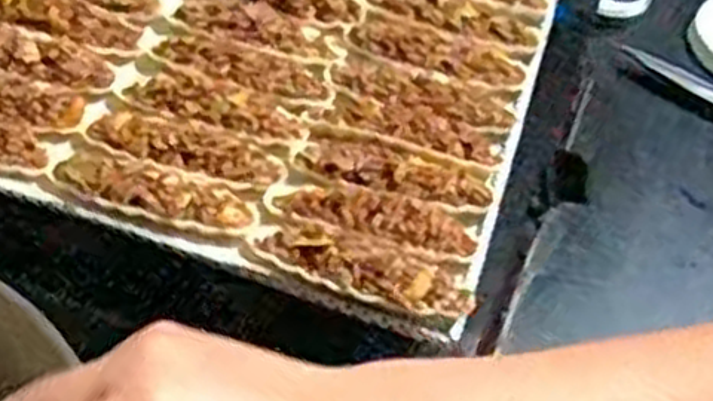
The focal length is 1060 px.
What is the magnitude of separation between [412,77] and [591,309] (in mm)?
189

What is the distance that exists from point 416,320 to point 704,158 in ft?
1.140

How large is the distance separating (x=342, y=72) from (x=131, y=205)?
0.500ft

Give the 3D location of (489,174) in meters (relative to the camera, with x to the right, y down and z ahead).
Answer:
(0.068, -0.014, 0.562)

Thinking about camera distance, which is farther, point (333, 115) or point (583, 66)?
point (583, 66)

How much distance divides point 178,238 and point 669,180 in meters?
0.378

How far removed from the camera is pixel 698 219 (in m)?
0.732

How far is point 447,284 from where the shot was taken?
0.505 metres

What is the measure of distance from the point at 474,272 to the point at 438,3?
0.185m

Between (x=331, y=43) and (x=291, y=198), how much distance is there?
122mm

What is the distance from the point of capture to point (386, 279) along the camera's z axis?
1.619 feet

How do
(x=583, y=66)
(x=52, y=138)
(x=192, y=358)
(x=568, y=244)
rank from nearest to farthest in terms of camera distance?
(x=192, y=358) < (x=52, y=138) < (x=568, y=244) < (x=583, y=66)

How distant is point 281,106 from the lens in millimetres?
566

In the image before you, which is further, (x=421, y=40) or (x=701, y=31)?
(x=701, y=31)

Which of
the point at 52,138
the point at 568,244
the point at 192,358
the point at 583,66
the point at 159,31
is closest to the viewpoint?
the point at 192,358

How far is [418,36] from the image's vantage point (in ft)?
2.012

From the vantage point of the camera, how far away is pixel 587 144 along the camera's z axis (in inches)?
29.21

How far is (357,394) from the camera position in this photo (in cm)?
34.6

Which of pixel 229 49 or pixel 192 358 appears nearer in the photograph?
pixel 192 358

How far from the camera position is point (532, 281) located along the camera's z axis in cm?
66.4

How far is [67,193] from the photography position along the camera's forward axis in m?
0.511

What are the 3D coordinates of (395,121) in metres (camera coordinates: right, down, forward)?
(0.020, -0.042, 0.563)

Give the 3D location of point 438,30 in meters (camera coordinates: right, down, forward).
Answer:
(0.047, -0.098, 0.615)
